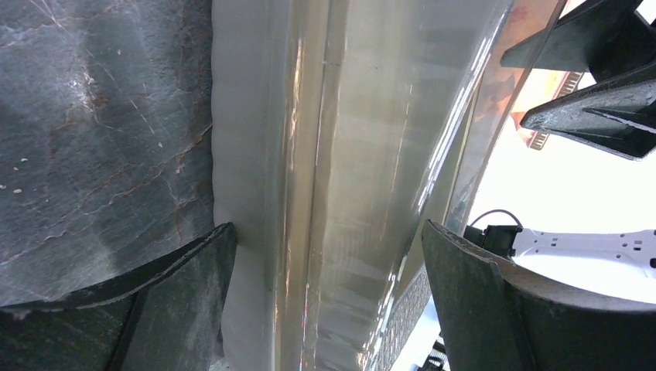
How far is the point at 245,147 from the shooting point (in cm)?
13.5

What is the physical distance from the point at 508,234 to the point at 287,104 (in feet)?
2.02

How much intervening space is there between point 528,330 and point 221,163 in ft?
0.42

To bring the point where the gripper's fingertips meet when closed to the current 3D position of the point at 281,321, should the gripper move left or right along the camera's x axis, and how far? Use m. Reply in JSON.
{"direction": "left", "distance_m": 0.021}

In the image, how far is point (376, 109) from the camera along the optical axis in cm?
13.0

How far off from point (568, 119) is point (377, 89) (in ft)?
0.57

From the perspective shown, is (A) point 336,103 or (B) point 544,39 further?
(B) point 544,39

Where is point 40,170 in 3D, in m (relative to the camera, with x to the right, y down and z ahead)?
(-0.095, -0.005, 0.108)

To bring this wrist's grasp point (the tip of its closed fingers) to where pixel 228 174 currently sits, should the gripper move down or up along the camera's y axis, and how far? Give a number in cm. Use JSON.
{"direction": "up", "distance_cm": 2.4}

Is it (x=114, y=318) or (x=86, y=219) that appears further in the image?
(x=86, y=219)

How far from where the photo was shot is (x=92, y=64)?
111 mm

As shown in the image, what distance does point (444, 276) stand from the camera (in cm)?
11.9

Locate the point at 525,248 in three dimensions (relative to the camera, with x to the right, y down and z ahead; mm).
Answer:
(335, 109, 578)

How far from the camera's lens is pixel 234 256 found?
0.14 metres

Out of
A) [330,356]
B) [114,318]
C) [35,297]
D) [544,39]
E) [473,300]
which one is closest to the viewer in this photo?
[114,318]

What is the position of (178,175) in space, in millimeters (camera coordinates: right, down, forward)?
(-70, -5, 150)

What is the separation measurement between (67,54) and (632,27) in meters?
0.35

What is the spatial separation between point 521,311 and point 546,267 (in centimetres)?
59.0

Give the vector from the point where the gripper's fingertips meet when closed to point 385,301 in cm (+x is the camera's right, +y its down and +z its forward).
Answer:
(2.6, 3.4, 0.4)

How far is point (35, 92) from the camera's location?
0.10 m

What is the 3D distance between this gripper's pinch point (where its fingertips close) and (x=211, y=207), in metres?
0.07

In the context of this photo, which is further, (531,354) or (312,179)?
(312,179)

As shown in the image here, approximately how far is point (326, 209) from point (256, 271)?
43 mm

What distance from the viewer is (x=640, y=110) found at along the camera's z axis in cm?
21.2

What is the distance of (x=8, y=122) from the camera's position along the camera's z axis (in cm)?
9.8

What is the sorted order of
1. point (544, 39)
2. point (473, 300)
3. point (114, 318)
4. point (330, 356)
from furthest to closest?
1. point (544, 39)
2. point (330, 356)
3. point (473, 300)
4. point (114, 318)

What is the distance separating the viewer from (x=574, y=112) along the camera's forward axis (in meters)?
0.22
